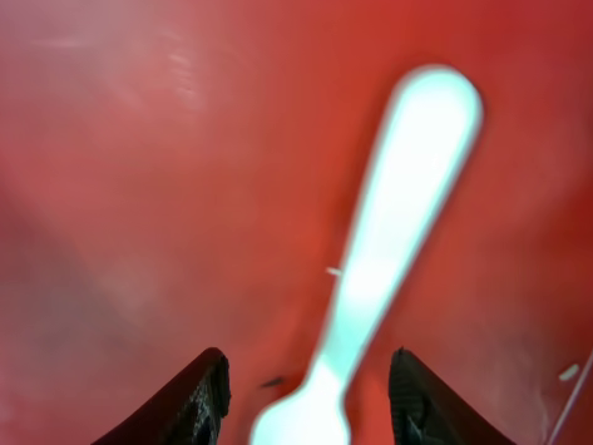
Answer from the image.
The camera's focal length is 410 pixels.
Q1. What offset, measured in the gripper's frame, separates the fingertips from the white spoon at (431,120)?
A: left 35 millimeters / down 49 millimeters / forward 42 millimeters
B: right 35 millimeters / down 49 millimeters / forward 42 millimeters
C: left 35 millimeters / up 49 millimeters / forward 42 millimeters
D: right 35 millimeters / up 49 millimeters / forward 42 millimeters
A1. D

